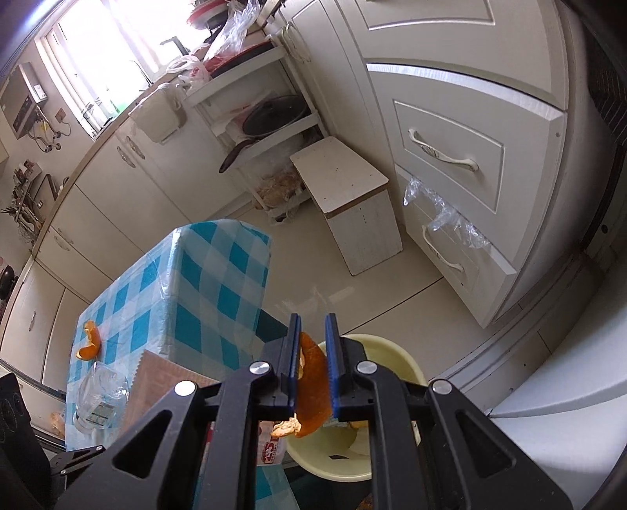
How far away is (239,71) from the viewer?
53.3 cm

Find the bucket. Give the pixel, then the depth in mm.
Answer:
(392, 353), 311 mm

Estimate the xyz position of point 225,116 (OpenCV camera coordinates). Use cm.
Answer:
(-34.2, -56.8, 77.1)

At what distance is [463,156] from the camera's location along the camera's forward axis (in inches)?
9.19

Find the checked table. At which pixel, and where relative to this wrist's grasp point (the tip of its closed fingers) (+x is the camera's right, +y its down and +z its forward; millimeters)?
[220, 275], offset (-183, -12, 315)

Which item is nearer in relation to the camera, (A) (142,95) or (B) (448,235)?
(B) (448,235)

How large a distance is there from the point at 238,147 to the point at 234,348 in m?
0.63

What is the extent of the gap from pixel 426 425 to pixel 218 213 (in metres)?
1.22

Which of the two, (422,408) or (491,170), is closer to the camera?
(422,408)

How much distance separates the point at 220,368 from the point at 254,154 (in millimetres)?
677

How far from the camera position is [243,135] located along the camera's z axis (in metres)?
0.83

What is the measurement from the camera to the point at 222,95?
2.386ft

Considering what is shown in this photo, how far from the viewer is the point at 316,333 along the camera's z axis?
0.64m

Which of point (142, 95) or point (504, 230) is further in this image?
point (142, 95)

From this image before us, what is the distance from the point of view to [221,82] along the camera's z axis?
0.54 meters

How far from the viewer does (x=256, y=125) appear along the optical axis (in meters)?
0.77

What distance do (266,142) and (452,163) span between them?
654mm

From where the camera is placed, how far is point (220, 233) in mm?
475

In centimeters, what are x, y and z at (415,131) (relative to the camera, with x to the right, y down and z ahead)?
(15.4, -19.7, 30.2)

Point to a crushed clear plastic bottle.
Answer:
[100,396]

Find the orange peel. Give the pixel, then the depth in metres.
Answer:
(312, 377), 0.105 metres
